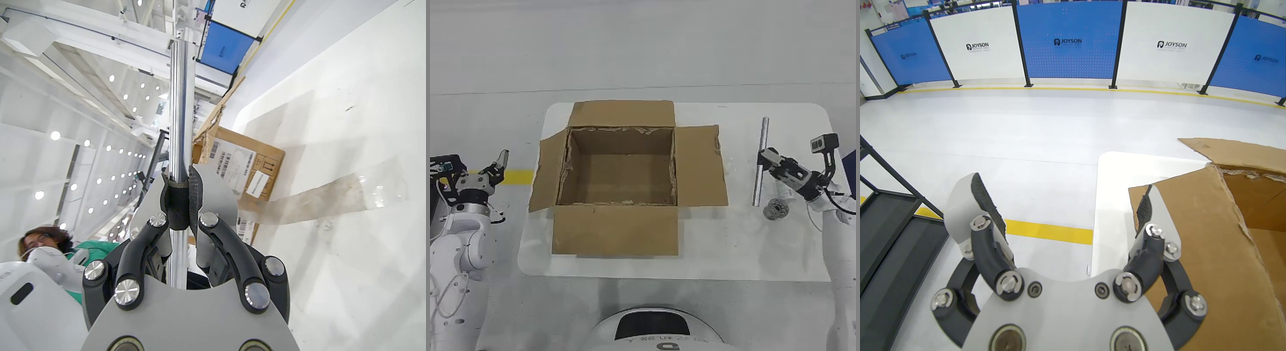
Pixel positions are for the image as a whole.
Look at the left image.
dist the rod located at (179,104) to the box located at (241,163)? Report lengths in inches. 9.9 inches
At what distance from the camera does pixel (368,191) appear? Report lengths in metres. 0.192 metres
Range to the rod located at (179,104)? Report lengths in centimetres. 10.7 centimetres
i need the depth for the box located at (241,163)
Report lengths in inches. 13.6 inches
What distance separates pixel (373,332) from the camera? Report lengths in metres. 0.143 metres
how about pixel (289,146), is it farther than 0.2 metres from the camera yes
